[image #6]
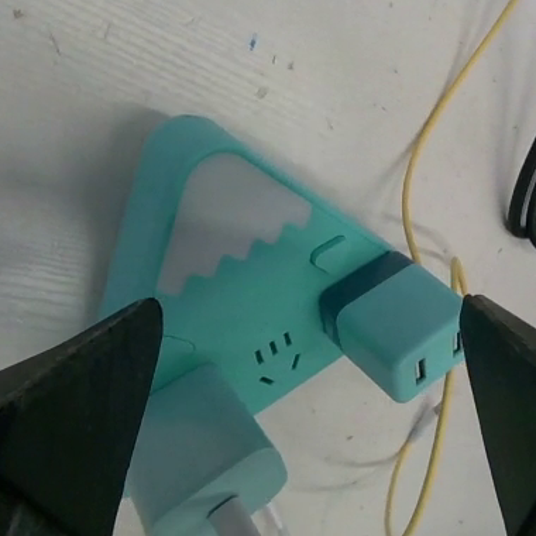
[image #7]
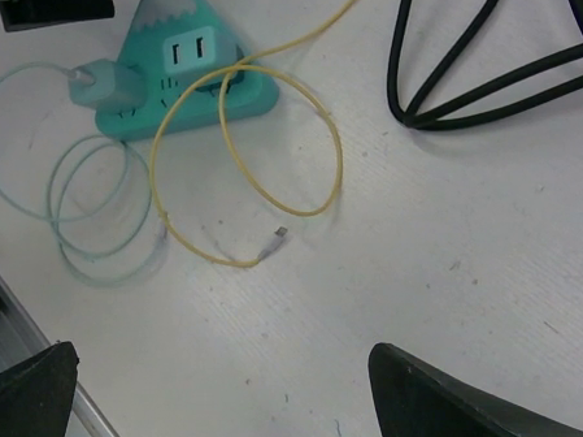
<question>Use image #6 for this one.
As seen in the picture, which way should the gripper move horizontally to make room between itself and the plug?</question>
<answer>left</answer>
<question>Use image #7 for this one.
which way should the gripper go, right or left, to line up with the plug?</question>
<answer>left</answer>
